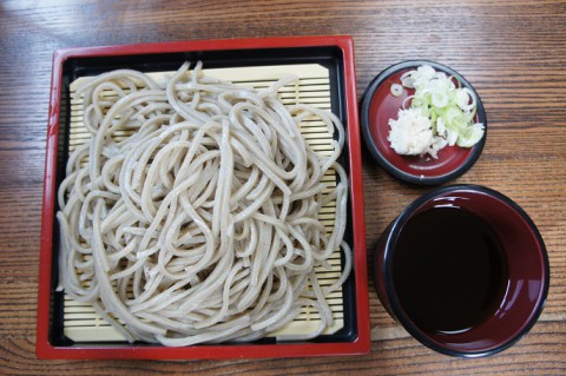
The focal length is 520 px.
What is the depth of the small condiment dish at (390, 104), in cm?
39.2
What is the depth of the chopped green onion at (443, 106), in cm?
38.9
